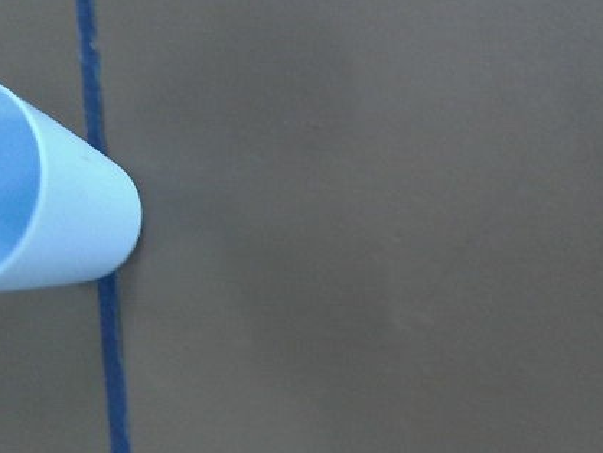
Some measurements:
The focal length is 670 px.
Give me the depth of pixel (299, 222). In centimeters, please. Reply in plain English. Pixel (299, 222) sits 29.4 centimeters from the camera.
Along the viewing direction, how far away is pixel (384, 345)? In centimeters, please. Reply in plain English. From where the picture was taken, pixel (384, 345) is about 27.7 centimeters away.
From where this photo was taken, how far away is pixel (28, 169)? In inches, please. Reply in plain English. The distance from the camera to pixel (28, 169) is 12.1 inches.
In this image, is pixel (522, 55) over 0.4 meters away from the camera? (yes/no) no
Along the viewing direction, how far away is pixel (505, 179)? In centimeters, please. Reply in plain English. In camera coordinates, pixel (505, 179) has a depth of 27.2 centimeters.
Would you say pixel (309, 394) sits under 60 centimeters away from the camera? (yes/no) yes
